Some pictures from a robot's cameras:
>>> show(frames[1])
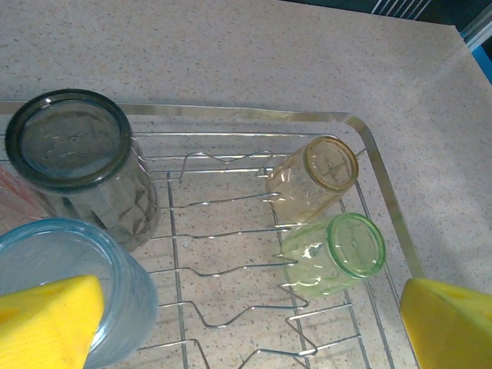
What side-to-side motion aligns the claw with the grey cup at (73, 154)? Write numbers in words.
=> Left: nine centimetres.
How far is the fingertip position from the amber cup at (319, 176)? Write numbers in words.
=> Nineteen centimetres.
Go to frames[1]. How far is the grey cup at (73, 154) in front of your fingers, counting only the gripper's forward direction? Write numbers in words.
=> Seven centimetres.
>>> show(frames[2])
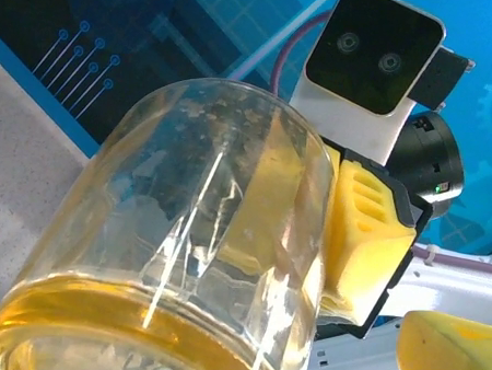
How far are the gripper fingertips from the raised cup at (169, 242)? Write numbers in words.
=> Three centimetres.
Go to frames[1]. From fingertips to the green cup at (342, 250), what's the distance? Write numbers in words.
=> Seventeen centimetres.
